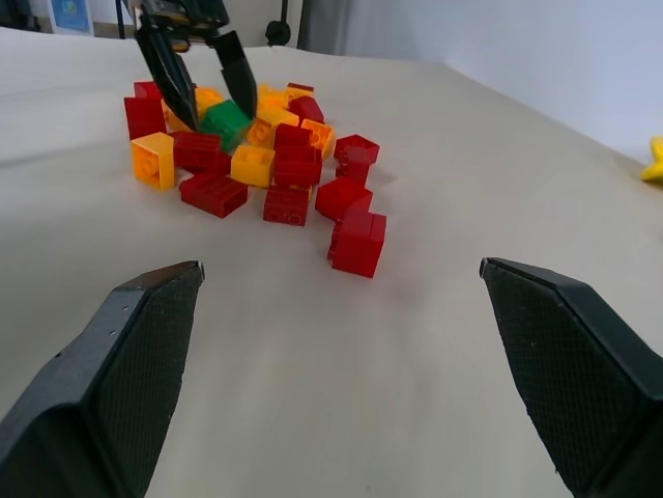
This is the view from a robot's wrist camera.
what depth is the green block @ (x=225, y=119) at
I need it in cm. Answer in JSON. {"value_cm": 33.8}
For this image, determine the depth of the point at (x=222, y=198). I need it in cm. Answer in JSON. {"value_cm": 27.8}
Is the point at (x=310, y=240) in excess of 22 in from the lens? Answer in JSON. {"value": false}
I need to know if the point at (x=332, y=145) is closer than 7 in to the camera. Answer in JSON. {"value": false}
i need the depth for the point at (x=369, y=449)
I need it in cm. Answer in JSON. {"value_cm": 16.5}
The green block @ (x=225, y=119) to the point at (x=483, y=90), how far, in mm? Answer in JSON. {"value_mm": 596}
